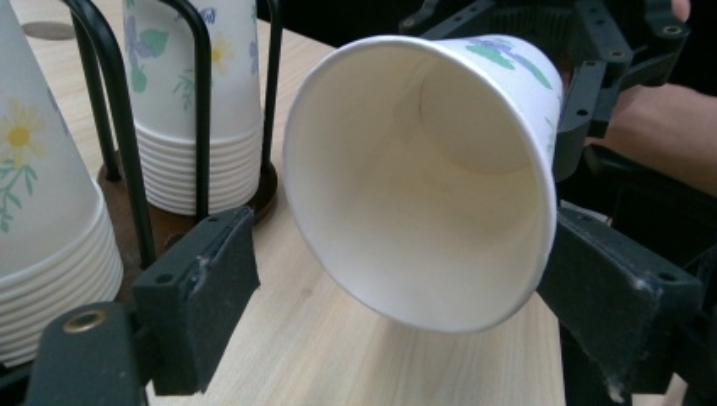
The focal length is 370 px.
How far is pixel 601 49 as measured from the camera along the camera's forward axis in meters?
0.13

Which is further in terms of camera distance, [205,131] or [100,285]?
[205,131]

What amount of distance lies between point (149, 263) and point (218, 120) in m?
0.08

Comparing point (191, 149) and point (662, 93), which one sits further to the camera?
point (662, 93)

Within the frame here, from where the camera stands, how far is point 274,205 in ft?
0.83

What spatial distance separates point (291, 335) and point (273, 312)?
1.6cm

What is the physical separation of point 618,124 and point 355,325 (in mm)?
233

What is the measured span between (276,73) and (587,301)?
0.645 feet

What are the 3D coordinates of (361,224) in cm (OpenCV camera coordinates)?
(0.1, 0.7, 11.4)

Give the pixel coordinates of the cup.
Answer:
(423, 178)

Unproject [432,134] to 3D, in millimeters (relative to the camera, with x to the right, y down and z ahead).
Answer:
(29, -26, 141)

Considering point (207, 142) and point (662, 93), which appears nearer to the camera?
point (207, 142)

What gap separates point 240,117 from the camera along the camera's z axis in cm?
19.0

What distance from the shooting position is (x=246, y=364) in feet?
0.55

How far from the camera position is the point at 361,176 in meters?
0.12

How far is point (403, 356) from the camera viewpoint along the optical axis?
19.1cm

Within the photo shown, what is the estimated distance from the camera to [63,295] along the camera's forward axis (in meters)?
0.13

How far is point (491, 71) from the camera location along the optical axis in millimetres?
66
